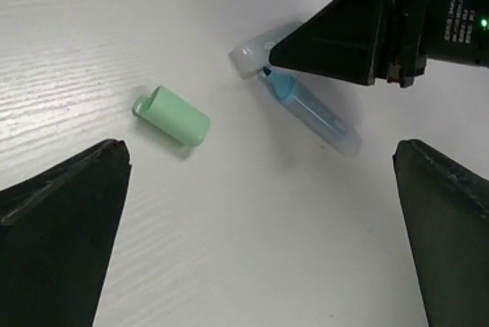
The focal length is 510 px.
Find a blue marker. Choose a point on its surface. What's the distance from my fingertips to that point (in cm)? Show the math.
Where the fingertips would meet: pixel (260, 149), depth ≈ 14.9 cm
Blue marker: pixel (293, 95), depth ≈ 39.0 cm
Ahead = object depth - fingertip depth = 39.0 - 14.9 = 24.1 cm
Right of the fingertips ≈ 1.5 cm
Down from the fingertips ≈ -1.4 cm
Distance = √(ahead² + right² + down²) = √(24.1² + 1.5² + (-1.4)²) = 24.2 cm
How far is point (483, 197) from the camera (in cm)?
9.6
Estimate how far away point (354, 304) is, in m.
0.358
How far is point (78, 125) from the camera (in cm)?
28.2
